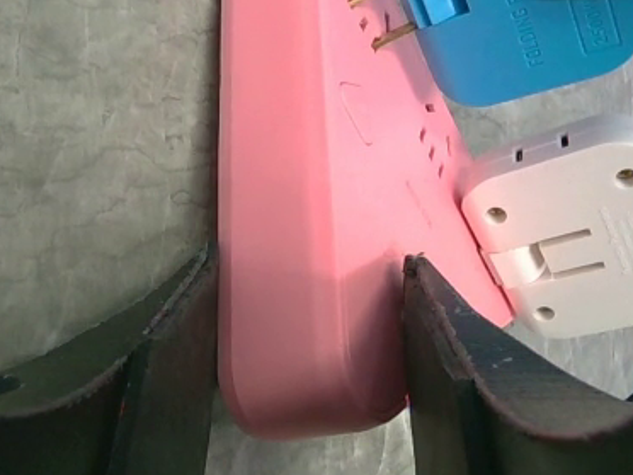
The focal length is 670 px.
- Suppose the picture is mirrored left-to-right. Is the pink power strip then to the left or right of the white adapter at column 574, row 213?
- Right
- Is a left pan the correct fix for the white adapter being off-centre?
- No
